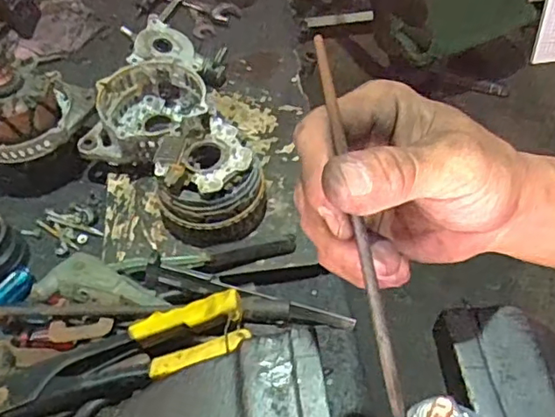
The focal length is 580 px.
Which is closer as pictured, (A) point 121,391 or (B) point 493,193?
(B) point 493,193

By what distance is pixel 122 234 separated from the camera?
680 millimetres

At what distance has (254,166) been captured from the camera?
0.647 metres

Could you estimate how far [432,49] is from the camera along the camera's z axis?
194.1 centimetres

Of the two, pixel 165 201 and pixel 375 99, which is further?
pixel 165 201

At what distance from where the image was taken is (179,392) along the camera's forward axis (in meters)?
0.331

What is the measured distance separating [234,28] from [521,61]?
1.581 meters

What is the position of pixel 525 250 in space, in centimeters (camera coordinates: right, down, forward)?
(13.6, 2.3, 31.5)

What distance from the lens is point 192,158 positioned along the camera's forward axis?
25.58 inches

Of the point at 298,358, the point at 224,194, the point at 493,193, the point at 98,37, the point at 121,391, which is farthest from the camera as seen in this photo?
the point at 98,37

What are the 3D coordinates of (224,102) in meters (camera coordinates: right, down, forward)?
(-0.076, -0.152, 0.822)

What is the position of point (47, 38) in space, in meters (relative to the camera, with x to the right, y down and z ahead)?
(-0.380, -0.282, 0.953)

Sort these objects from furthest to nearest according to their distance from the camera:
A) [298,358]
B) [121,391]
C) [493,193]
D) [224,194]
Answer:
[224,194] > [121,391] > [298,358] > [493,193]

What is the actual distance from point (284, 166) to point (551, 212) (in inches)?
18.69

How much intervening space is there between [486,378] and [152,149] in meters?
0.509

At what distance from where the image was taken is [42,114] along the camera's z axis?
69.5 cm

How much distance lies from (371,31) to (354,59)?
0.130m

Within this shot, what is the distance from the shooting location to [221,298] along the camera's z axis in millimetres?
495

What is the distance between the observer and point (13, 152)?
0.699 meters

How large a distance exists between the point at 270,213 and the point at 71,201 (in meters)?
0.263

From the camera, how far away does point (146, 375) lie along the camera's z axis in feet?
1.591

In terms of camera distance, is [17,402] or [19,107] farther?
[19,107]

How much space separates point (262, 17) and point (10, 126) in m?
0.497
